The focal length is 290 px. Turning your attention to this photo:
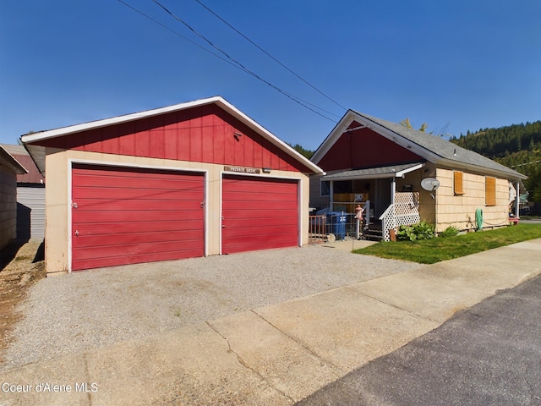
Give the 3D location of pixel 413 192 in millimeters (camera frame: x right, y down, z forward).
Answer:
(6201, -457, 12484)

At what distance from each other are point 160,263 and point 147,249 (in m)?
0.45

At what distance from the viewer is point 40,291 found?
4891 millimetres

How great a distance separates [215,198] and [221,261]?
5.80ft

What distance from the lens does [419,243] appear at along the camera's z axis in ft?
34.4

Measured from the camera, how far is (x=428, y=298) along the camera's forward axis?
4691 millimetres

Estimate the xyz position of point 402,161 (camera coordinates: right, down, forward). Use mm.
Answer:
(5937, -1878, 12945)

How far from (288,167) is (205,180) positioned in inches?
116

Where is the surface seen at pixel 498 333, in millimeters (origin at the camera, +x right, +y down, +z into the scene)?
(2727, 1563, 3453)

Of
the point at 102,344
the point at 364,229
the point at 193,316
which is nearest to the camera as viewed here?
the point at 102,344

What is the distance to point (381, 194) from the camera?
1427 cm

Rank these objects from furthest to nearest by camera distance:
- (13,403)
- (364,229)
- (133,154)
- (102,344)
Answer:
(364,229) > (133,154) > (102,344) > (13,403)

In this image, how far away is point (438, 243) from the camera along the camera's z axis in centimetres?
1040

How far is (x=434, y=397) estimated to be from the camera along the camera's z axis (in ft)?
7.53

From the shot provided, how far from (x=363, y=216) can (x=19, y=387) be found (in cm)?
1211

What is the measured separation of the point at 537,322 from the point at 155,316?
502 centimetres

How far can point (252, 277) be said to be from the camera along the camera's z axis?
591 centimetres

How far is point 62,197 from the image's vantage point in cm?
591

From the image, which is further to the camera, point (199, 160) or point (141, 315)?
point (199, 160)

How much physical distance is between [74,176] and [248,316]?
4928 millimetres

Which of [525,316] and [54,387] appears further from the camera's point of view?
[525,316]

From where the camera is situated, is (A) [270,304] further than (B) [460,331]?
Yes

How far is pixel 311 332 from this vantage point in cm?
339
